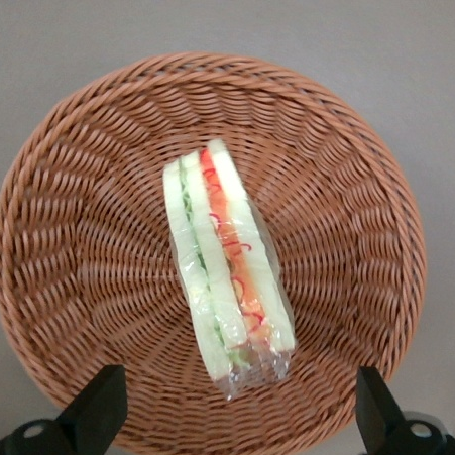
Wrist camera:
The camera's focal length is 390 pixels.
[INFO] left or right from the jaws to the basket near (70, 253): left
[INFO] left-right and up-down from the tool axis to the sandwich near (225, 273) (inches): left by 0.5 and up by 1.1
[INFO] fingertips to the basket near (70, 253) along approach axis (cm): 14.3
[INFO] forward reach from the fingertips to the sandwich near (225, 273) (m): 0.057
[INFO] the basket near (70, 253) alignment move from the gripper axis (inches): left by 5.6 and up by 1.0
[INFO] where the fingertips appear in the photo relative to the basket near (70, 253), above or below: below
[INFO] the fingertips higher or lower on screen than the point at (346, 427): higher
